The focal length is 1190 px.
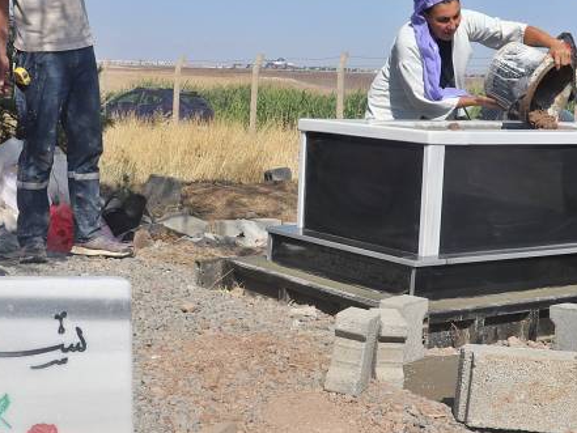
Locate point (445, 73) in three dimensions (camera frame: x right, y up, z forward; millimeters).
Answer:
(988, 898, 7610)

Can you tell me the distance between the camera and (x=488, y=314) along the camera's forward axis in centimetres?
640

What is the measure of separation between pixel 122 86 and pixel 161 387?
38.0 meters

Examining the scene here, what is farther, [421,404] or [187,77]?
[187,77]

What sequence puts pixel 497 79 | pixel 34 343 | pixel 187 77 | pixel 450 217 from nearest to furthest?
1. pixel 34 343
2. pixel 450 217
3. pixel 497 79
4. pixel 187 77

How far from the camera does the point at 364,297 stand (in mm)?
6418

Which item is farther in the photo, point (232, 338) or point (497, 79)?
point (497, 79)

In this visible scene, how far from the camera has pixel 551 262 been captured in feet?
22.9

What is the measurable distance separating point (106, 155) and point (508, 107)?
751cm

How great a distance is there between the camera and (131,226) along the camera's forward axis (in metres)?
9.21

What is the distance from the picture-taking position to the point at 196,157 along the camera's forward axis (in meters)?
14.8

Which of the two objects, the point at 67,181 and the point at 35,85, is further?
the point at 67,181

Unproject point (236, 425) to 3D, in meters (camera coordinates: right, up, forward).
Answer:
(-0.21, -0.83, 4.71)

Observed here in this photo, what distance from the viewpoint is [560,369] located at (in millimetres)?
4857

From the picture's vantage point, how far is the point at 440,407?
16.7ft

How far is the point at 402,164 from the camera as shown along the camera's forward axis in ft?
21.7

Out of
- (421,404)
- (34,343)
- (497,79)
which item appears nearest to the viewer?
(34,343)

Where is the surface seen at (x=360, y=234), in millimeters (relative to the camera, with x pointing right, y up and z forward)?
(415, -107, 6924)

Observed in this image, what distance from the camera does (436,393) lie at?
551 cm

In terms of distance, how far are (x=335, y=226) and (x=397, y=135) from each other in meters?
0.75

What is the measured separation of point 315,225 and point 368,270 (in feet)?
2.19

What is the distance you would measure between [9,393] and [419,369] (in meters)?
3.38

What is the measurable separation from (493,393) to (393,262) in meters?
1.70
